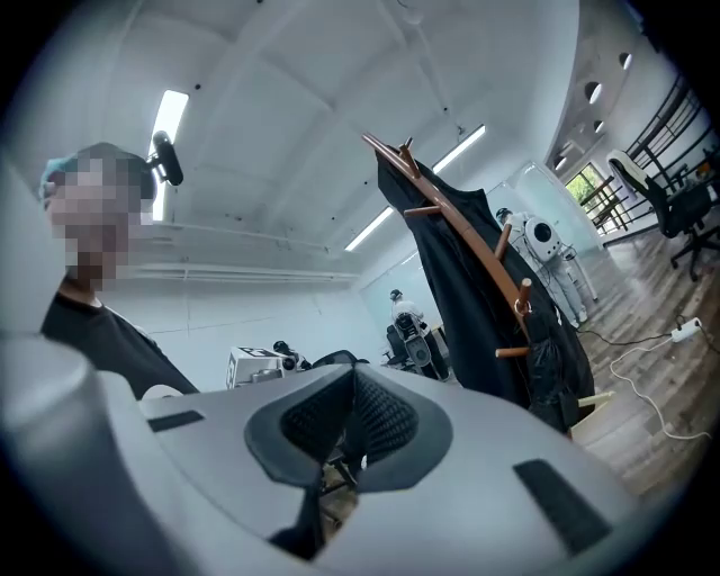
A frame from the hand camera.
- Give the depth of the spot at pixel (354, 137) relative to the camera. Report lengths in m. Digits only.
= 2.2
- does the spot at pixel (374, 172) sit further than 4m away from the lens
Write 1 for yes and 0 for no.
= 0
- In this image, which is closer: the spot at pixel (426, 417) or the spot at pixel (228, 287)?
= spot at pixel (426, 417)
- Compute the norm of the vector from the spot at pixel (354, 137) to the spot at pixel (426, 417). Report lengths in m. Digits only.
= 3.2
- farther from camera: the spot at pixel (387, 284) or the spot at pixel (244, 318)?
= spot at pixel (387, 284)
- Estimate the distance that separates the spot at pixel (383, 352) and the spot at pixel (387, 284). Report lengths in m. Digits only.
= 1.8
- If I drew a straight line from the spot at pixel (244, 318) to the spot at pixel (228, 287), how long would it be (m)? Digits only.
= 0.6
